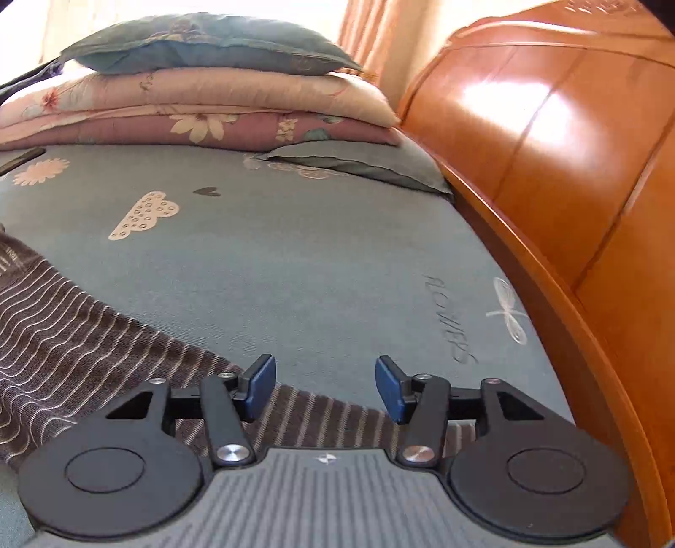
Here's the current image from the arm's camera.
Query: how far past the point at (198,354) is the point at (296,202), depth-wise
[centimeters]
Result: Something like 24.0 cm.
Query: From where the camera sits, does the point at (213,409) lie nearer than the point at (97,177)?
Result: Yep.
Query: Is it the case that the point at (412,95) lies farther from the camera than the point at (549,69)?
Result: Yep.
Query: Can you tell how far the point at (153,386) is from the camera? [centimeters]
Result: 7.7 cm from the camera.
